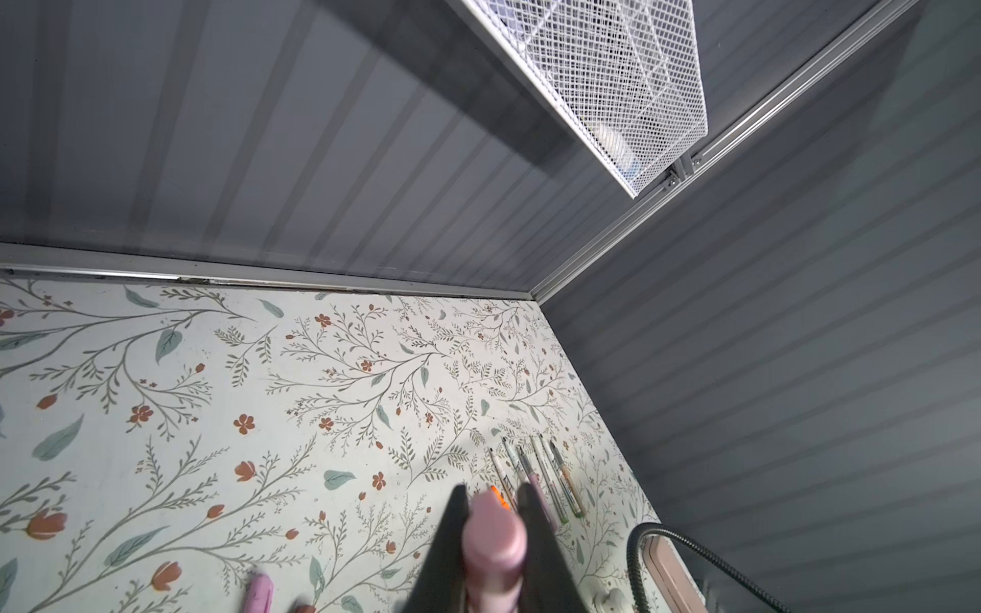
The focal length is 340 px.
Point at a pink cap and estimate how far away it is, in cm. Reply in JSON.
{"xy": [495, 537], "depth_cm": 7.3}
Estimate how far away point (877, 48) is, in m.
0.613
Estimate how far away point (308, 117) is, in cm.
31.8
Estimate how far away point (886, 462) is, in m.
0.603
